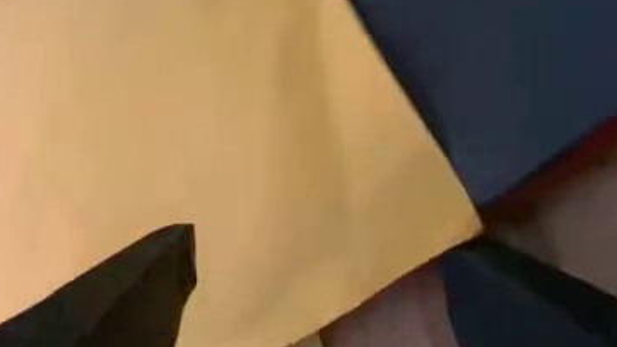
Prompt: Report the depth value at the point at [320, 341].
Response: It's roughly 115 mm from the lens.

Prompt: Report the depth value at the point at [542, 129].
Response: It's roughly 98 mm from the lens.

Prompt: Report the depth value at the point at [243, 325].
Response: It's roughly 124 mm from the lens.

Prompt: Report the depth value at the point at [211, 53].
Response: It's roughly 148 mm from the lens.

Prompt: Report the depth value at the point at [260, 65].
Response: It's roughly 137 mm from the lens.

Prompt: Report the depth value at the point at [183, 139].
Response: It's roughly 147 mm from the lens.

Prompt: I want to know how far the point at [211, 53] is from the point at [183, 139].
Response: About 24 mm.

